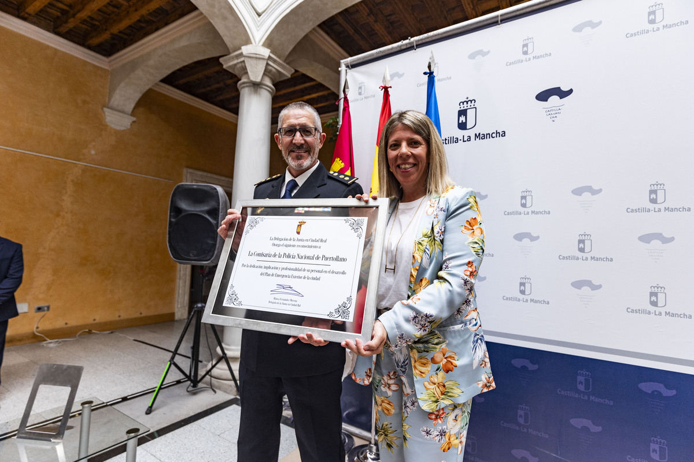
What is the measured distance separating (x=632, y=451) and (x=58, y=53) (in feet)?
21.9

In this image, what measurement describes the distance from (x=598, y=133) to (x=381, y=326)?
145 centimetres

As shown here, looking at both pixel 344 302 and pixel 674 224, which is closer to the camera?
pixel 344 302

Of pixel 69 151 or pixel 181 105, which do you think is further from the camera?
pixel 181 105

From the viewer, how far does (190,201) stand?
2070mm

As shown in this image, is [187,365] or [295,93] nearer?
[187,365]

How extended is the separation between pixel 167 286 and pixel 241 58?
4116 mm

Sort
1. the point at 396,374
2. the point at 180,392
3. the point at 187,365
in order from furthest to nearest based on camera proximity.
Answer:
the point at 187,365 → the point at 180,392 → the point at 396,374

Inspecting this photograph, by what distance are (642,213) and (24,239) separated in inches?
234

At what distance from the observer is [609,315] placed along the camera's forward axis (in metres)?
1.49

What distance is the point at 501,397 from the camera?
5.63ft

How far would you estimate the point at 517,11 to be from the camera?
1771mm

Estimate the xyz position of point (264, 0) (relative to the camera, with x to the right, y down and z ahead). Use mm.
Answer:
(-777, -2172, 3109)

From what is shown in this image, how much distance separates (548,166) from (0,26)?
597 cm

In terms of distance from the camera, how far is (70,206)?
448 cm

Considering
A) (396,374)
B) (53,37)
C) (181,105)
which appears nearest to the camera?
(396,374)

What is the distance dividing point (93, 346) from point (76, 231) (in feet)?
5.33

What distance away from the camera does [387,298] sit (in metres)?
1.04

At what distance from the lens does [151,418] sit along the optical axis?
94.8 inches

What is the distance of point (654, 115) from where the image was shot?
56.8 inches

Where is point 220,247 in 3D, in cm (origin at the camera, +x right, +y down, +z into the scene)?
(-77, 10, 201)

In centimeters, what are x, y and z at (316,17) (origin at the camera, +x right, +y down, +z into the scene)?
(-29, -199, 307)

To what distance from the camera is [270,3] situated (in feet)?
10.0
